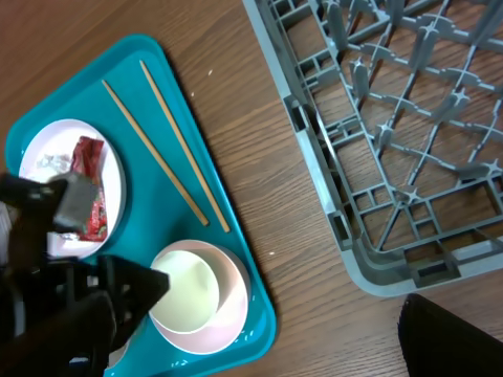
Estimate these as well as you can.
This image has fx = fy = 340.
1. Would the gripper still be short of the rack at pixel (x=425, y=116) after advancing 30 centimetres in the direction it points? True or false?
False.
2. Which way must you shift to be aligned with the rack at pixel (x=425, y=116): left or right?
Right.
